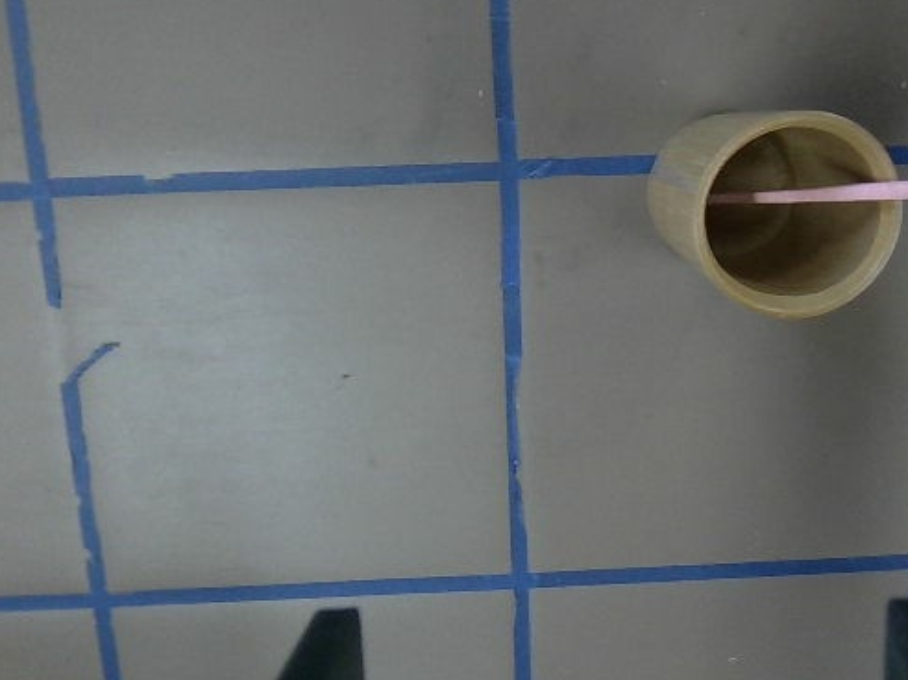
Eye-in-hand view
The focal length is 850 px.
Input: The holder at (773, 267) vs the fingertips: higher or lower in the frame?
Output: The holder at (773, 267) is higher in the frame.
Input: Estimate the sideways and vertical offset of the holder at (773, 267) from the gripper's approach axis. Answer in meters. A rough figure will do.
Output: In the gripper's frame, pointing the fingers straight at the holder at (773, 267) calls for a shift of 0.09 meters to the right and 0.06 meters up.
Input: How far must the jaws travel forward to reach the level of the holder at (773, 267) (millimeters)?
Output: Approximately 264 millimeters.
